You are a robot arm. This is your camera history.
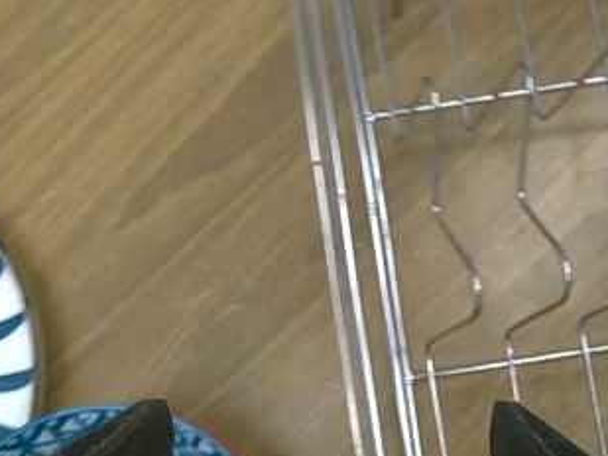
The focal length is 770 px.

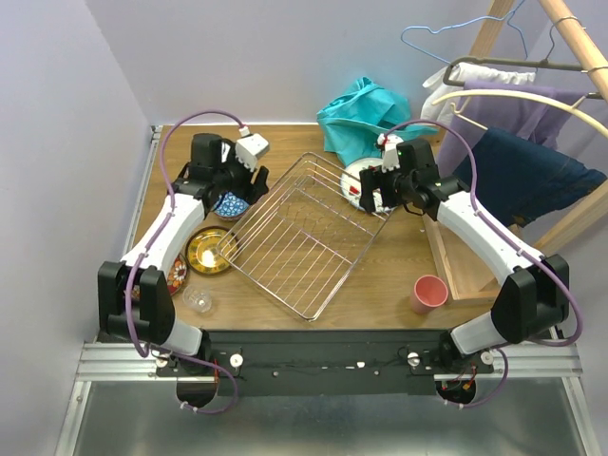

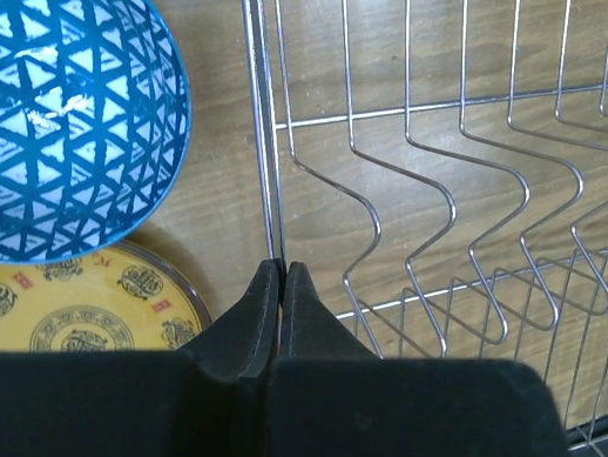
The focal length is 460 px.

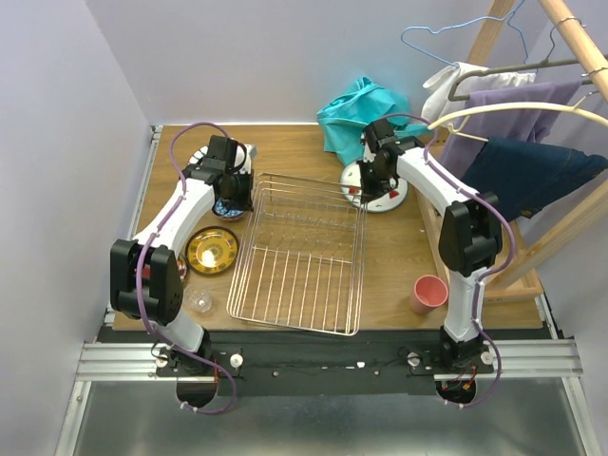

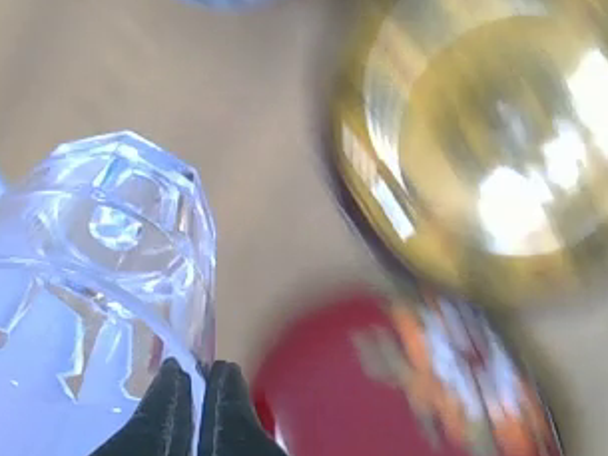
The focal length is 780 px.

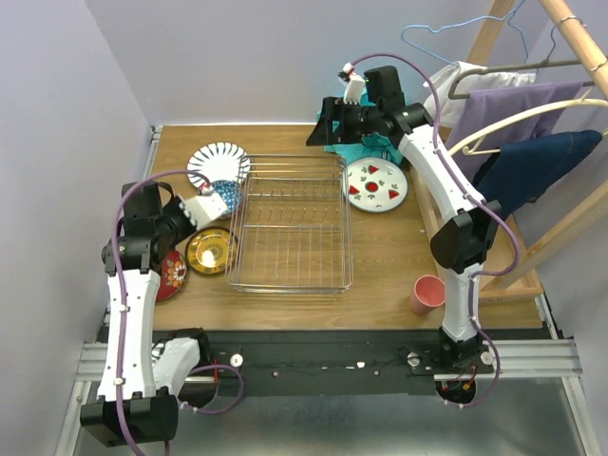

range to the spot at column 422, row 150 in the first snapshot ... 34.5 cm
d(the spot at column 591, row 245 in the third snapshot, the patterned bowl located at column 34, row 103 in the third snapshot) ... 35.3 cm
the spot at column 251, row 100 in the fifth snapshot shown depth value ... 39.3 cm
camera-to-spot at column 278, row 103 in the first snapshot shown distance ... 35.9 cm
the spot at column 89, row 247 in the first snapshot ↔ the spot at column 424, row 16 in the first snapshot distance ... 18.3 cm
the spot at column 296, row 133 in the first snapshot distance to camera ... 35.4 cm
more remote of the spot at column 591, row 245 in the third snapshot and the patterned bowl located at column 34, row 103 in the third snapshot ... the spot at column 591, row 245 in the third snapshot
